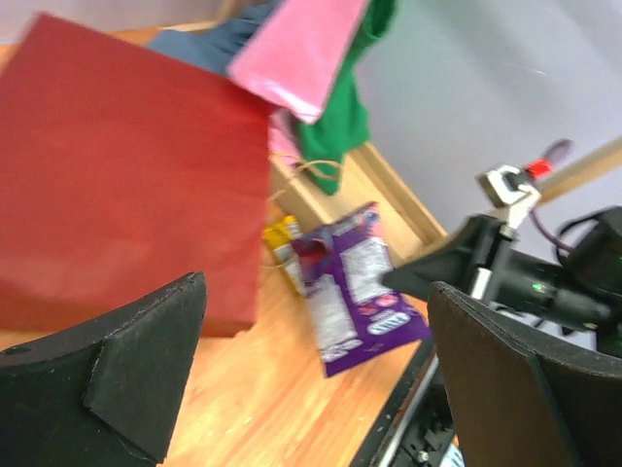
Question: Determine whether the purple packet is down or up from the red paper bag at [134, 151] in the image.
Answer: down

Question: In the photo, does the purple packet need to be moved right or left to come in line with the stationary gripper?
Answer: left

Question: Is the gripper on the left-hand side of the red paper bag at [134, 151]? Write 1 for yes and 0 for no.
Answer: 0

